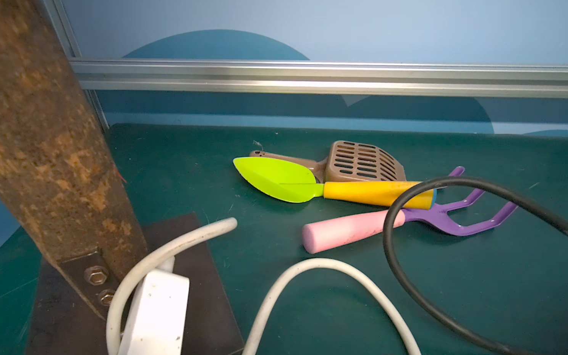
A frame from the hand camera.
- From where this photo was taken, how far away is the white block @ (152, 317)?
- 10.2cm
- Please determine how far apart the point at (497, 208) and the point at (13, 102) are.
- 38.0cm
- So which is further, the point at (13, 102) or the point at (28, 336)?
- the point at (28, 336)
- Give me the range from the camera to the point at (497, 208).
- 29.5cm
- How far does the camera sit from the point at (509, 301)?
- 21.1cm
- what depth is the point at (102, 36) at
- 33.5cm
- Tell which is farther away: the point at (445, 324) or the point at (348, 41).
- the point at (348, 41)
